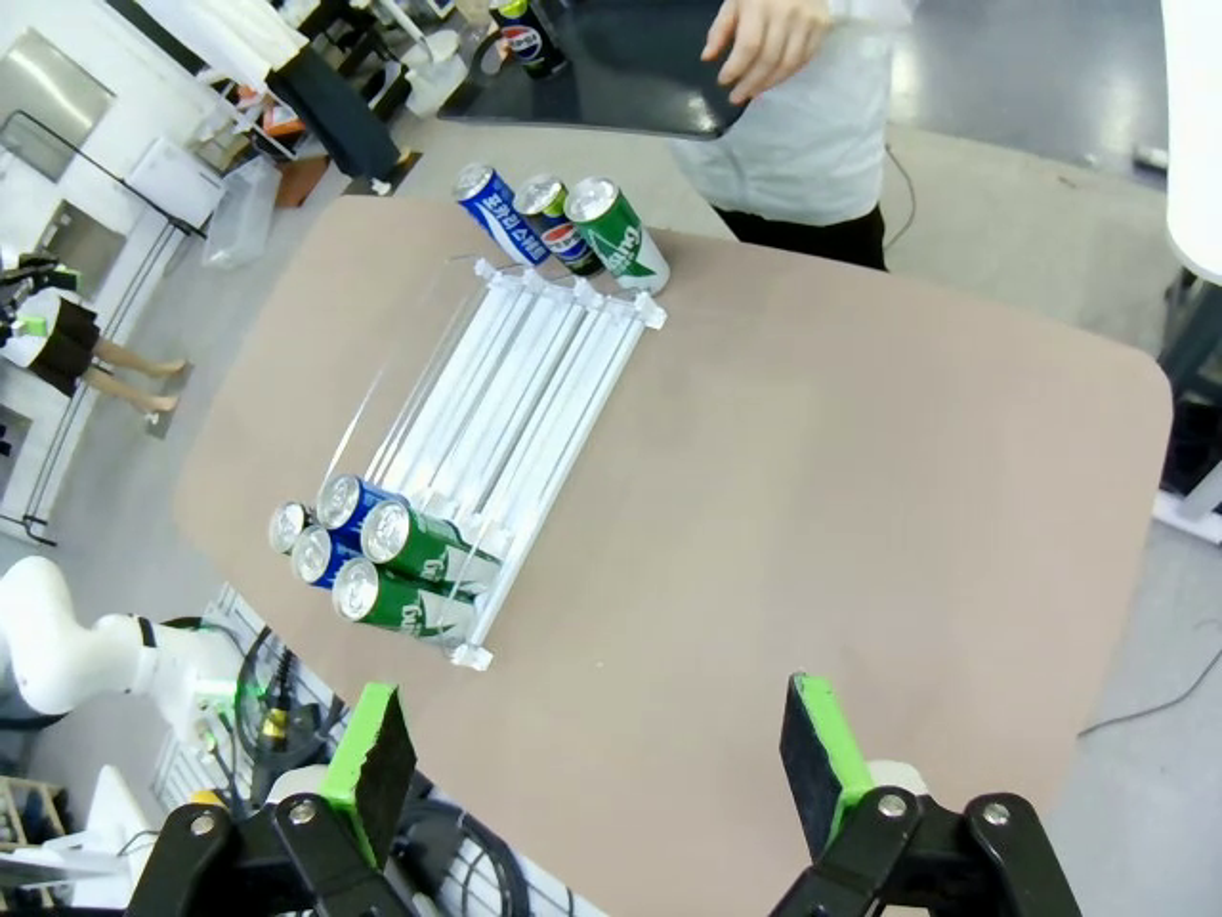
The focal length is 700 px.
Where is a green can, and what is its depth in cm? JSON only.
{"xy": [600, 211], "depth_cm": 56.6}
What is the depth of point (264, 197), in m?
2.863
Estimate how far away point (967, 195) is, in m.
1.500
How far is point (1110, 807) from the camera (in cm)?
98.9
